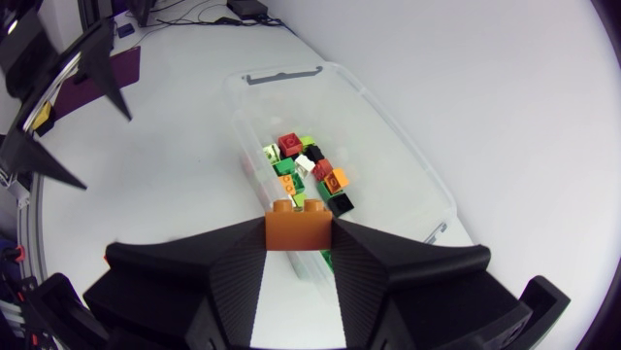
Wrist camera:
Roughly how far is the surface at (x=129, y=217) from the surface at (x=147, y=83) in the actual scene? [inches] 14.3 inches
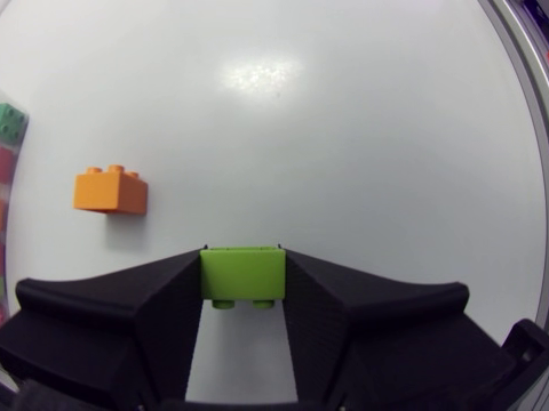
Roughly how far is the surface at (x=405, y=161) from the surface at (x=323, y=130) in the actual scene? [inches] 2.1 inches
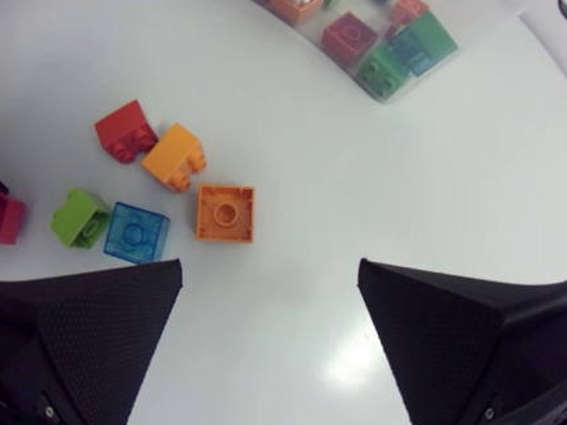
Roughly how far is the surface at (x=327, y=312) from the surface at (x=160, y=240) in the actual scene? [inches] 4.5 inches
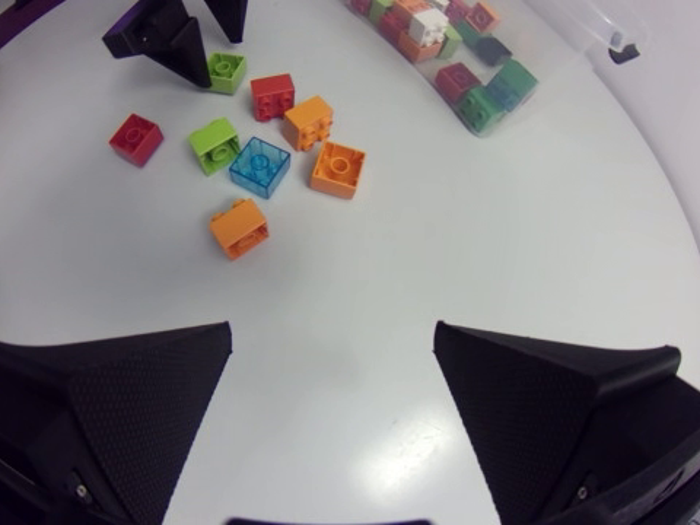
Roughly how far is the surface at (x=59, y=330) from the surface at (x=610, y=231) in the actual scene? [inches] 21.3 inches
